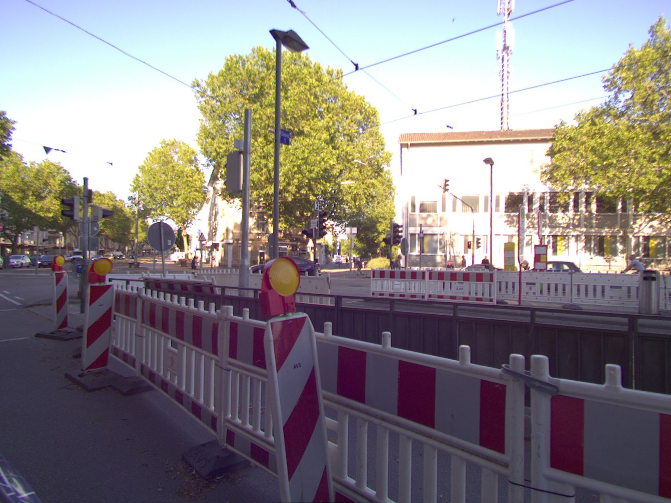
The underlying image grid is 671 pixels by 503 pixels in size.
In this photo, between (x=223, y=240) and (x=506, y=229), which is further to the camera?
(x=223, y=240)

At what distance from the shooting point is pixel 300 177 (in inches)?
1397

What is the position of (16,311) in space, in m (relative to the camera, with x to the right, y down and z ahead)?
(-8.39, 1.53, 10.77)

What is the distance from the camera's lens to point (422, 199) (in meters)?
39.4

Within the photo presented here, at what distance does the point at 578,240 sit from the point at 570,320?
31.0 meters

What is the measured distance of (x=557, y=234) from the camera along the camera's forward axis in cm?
3744

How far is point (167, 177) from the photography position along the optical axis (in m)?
59.0

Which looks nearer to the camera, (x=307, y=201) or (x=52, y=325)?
(x=52, y=325)

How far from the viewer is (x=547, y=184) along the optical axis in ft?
123

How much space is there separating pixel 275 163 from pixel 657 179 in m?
27.9

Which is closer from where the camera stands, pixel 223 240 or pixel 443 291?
pixel 443 291

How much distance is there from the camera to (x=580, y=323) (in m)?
10.2

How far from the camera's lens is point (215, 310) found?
626 cm

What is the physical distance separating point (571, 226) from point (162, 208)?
54.0 metres

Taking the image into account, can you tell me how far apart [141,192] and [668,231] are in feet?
201

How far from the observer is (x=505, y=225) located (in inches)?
1501

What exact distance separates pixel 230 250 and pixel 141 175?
65.5ft

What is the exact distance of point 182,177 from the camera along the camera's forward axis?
2457 inches

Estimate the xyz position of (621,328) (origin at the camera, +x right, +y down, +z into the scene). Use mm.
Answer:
(6455, 1689, 9642)

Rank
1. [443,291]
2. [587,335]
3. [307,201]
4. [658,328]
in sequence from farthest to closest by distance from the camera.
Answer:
[307,201] → [443,291] → [658,328] → [587,335]

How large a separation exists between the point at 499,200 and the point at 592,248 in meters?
8.71

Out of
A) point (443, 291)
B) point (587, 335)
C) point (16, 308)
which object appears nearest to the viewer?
point (587, 335)

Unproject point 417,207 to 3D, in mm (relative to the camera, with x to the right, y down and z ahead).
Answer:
(7642, -4014, 39377)
